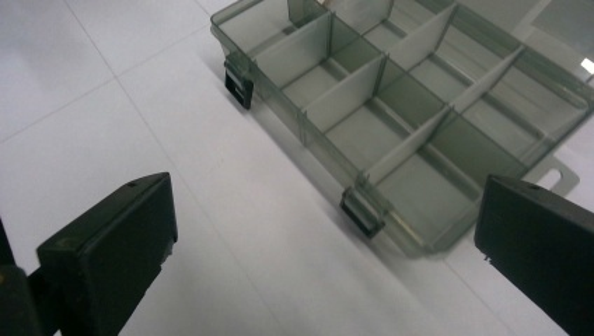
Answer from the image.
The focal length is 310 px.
What distance is pixel 388,62 from the camera at (mm)?
179 millimetres
Guess how far the divided box @ 399,111 is from the lens. [mm]
202 millimetres
From this vantage point, how far off is pixel 18,95 (mm)?
236 millimetres
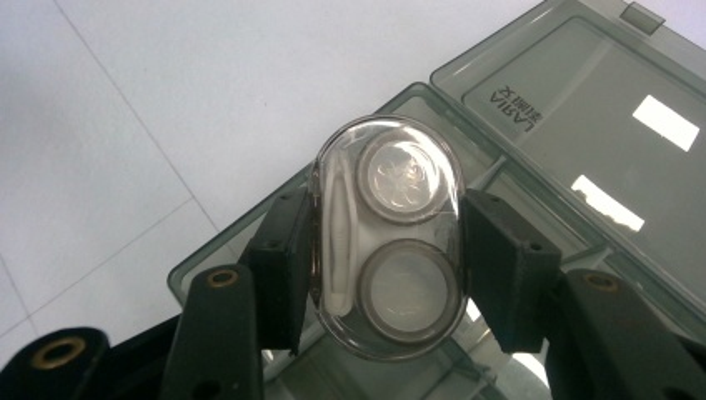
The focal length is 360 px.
What distance is pixel 590,54 from the camera at (mm)?
203 millimetres
Guess how far the open grey box @ 535,125 is from the lens. [mm]
188 millimetres
From this vantage point, how far off is pixel 255,32 (mm)?
223 millimetres
